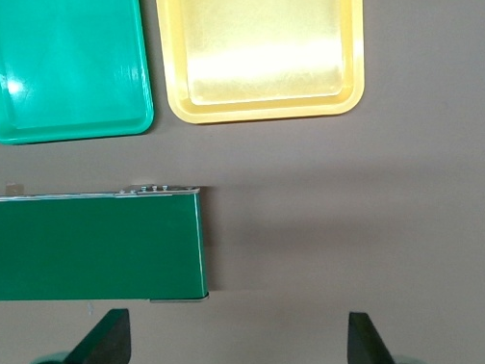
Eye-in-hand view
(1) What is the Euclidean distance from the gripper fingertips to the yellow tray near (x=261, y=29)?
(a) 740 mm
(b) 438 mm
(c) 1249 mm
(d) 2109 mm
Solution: b
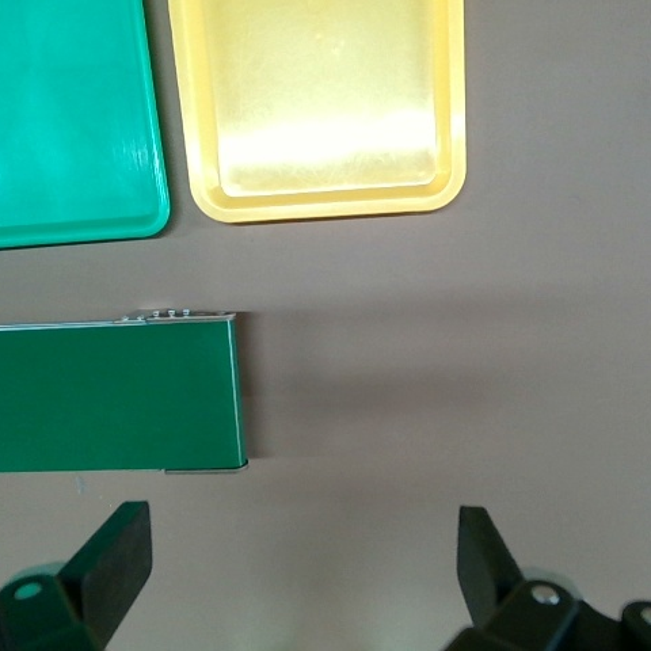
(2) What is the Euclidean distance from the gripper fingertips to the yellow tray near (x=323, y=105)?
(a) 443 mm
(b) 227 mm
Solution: a
